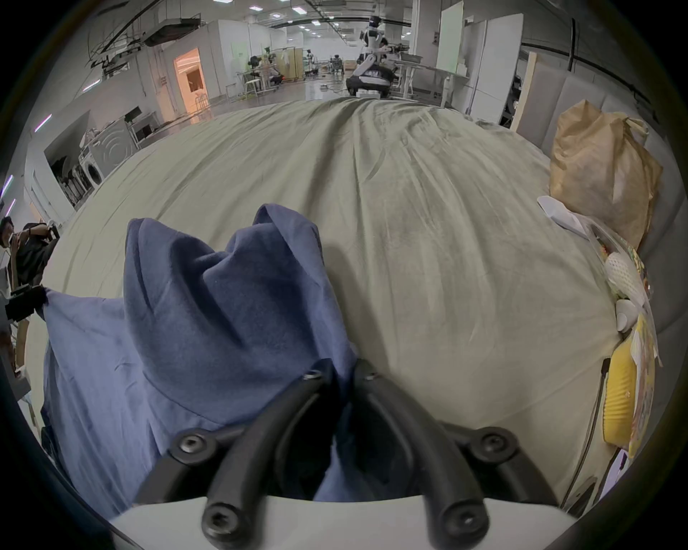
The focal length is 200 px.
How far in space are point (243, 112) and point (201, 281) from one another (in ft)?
2.112

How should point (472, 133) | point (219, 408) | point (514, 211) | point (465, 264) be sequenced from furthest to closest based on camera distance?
point (472, 133) > point (514, 211) > point (465, 264) > point (219, 408)

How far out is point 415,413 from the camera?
0.057 metres

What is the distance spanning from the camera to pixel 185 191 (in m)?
0.204

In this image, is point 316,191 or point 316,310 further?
point 316,191

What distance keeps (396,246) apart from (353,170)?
0.113 metres

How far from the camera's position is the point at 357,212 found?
0.555 ft

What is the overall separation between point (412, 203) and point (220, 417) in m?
0.222

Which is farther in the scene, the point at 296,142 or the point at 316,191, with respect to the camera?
the point at 296,142

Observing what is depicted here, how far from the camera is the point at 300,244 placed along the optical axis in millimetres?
118

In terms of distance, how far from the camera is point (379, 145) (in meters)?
0.247

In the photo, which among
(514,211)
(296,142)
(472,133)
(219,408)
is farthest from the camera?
(472,133)

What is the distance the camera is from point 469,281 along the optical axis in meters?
0.134

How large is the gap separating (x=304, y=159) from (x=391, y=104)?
426 mm

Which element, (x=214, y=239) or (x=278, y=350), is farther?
(x=214, y=239)

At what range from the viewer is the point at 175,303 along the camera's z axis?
103 mm

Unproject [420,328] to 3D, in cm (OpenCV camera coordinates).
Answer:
(4.7, 3.3, 11.7)

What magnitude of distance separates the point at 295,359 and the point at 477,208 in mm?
218

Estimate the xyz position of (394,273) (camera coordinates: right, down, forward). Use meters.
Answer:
(0.035, -0.002, 0.138)

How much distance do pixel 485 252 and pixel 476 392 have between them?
114mm

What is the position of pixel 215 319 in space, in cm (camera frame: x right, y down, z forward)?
(-8.4, 2.9, 11.4)

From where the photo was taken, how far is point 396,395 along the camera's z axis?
0.069 meters

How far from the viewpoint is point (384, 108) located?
1.274ft
